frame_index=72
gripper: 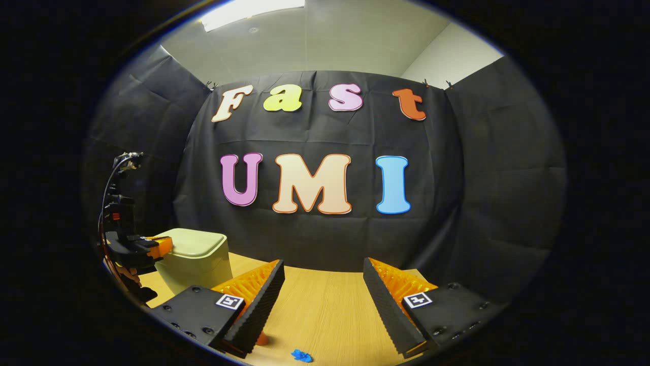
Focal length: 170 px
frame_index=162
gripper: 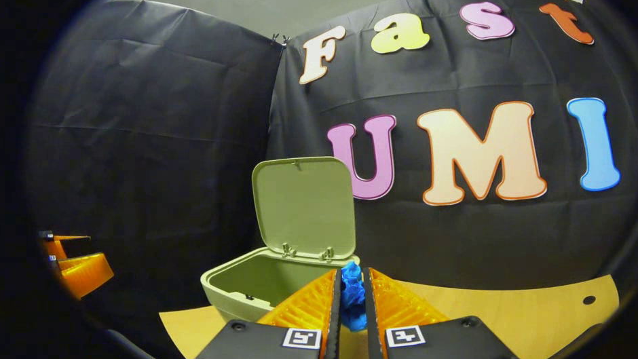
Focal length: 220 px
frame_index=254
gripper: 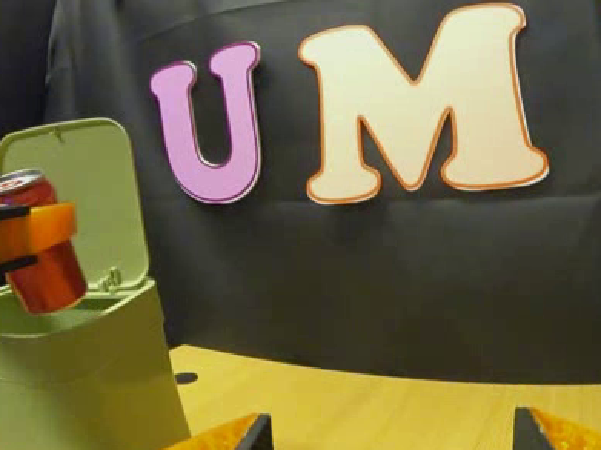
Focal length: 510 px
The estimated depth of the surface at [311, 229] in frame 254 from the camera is 785 mm.
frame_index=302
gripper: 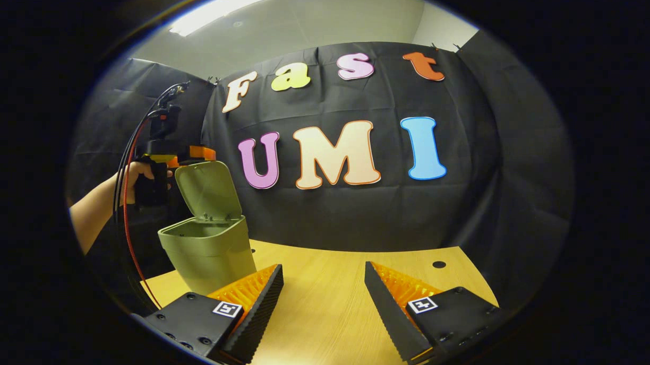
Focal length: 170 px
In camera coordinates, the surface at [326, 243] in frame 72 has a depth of 702 mm.
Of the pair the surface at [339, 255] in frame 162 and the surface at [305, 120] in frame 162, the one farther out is the surface at [305, 120] in frame 162.
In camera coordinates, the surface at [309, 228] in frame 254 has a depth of 786 mm.
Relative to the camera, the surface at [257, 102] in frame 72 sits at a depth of 795 mm.
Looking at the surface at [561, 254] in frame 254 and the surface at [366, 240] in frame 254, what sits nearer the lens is the surface at [561, 254] in frame 254.
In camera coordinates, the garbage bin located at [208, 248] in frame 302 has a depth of 246 mm.
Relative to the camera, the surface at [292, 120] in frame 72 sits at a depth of 774 mm.
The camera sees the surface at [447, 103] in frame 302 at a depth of 548 mm.
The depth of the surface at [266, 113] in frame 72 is 785 mm.
